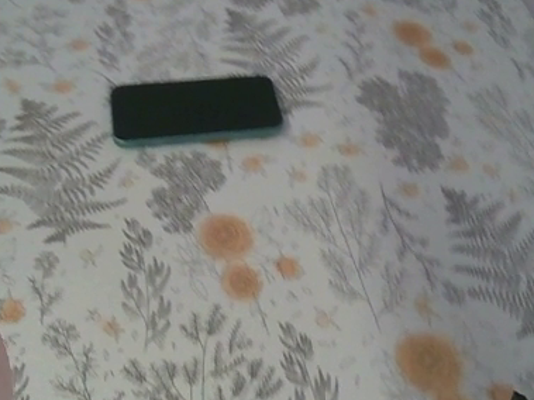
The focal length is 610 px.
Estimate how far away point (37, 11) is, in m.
0.595
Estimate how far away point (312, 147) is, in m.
0.524
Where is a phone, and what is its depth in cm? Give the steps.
Position in the image: (224, 109)
Edge pixels: (111, 117), (278, 104)
Apparent size = sqrt((278 - 111)**2 + (117 - 104)**2) = 168 px
Physical size ~ 14.6 cm
Depth = focal length * physical size / apparent size = 610 * 14.6 / 168 = 53.0 cm
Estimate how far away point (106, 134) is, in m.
0.513
